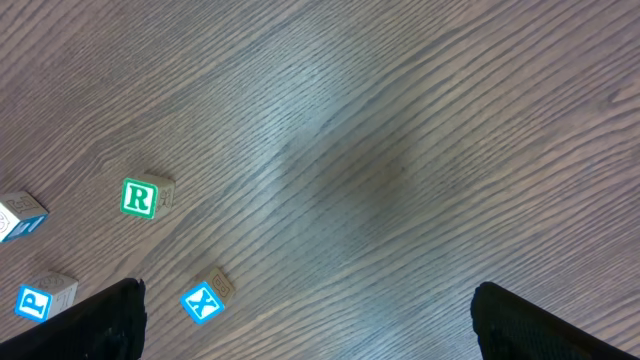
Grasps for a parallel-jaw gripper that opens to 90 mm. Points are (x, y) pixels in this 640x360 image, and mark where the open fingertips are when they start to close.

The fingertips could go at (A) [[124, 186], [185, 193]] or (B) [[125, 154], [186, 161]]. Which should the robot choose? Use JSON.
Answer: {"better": "A", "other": "misses"}

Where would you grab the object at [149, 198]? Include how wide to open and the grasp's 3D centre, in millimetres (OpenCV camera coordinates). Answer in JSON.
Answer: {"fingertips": [[149, 231], [160, 155]], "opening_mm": 72, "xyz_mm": [-146, 14, 290]}

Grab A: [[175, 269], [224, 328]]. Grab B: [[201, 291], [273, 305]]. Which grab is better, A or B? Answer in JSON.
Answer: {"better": "A", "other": "finger_hits_object"}

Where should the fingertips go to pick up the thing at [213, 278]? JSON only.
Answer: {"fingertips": [[192, 253], [231, 324]]}

